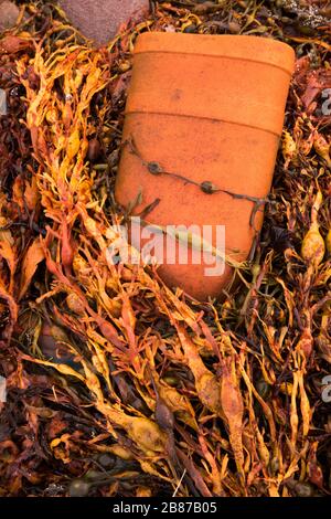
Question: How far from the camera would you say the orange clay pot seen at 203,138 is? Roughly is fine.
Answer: 75cm

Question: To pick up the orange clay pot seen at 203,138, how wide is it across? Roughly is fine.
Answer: 13cm

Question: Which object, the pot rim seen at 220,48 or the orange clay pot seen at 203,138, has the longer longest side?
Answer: the orange clay pot

